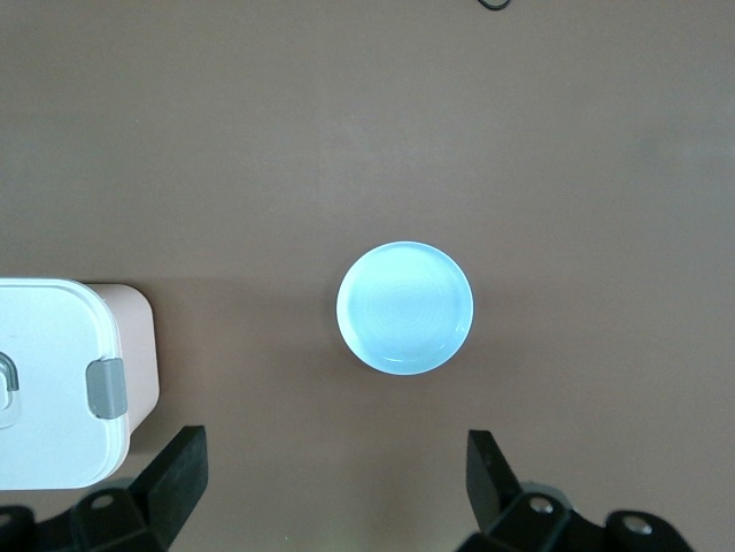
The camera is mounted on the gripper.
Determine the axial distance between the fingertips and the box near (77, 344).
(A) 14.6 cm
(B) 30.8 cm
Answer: B
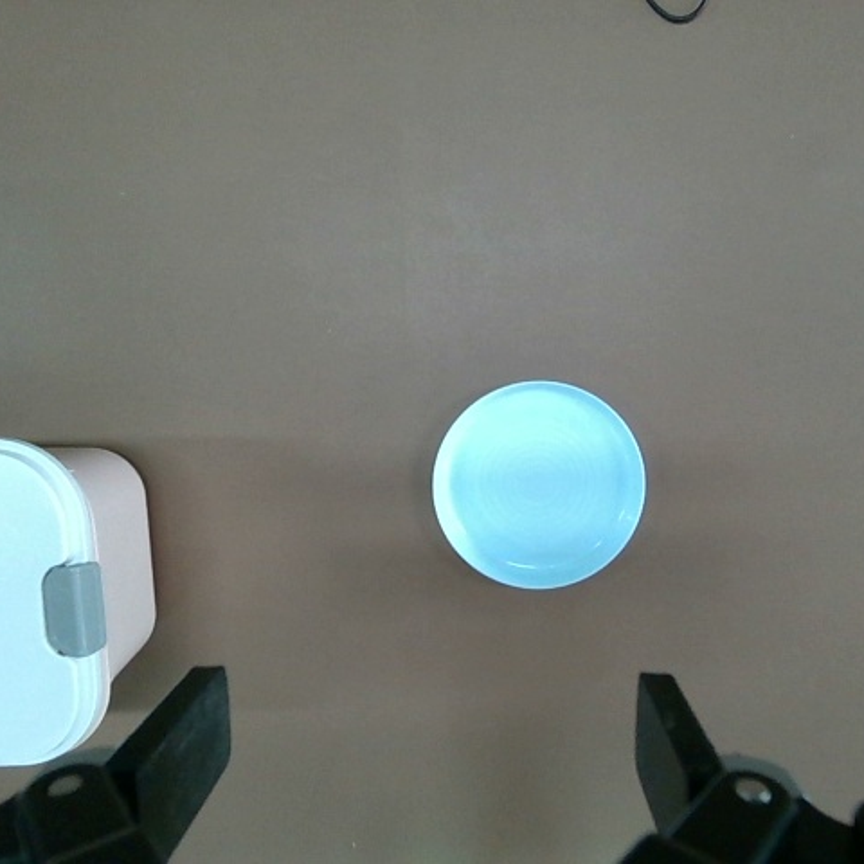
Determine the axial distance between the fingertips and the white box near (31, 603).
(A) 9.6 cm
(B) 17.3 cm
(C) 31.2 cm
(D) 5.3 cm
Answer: C
